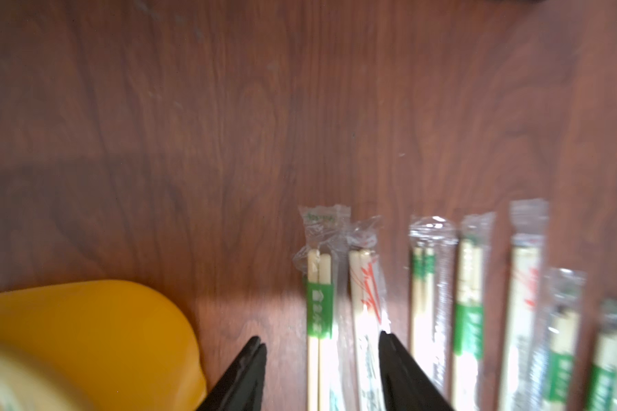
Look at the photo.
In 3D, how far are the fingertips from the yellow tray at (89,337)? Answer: around 8.9 centimeters
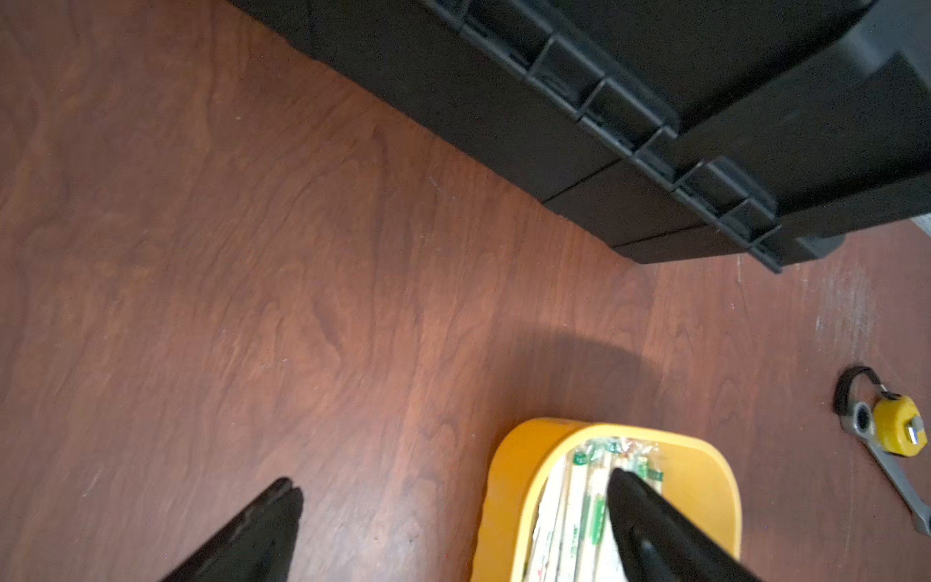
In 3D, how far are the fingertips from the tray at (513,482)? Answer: around 10.9 centimeters
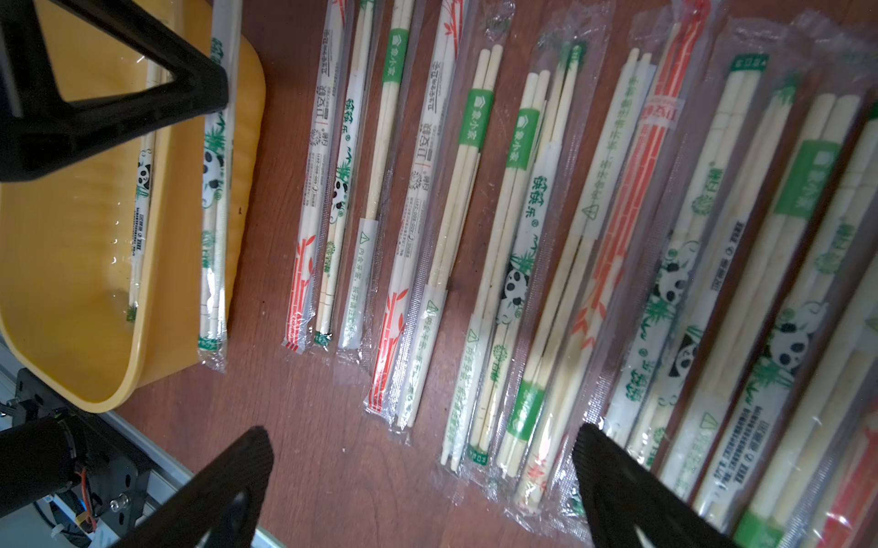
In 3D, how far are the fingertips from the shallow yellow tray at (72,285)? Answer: around 32.3 centimeters
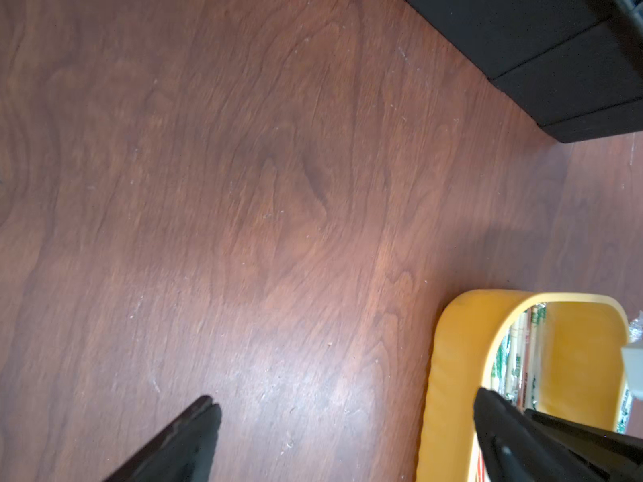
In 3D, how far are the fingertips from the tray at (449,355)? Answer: around 13.2 centimeters
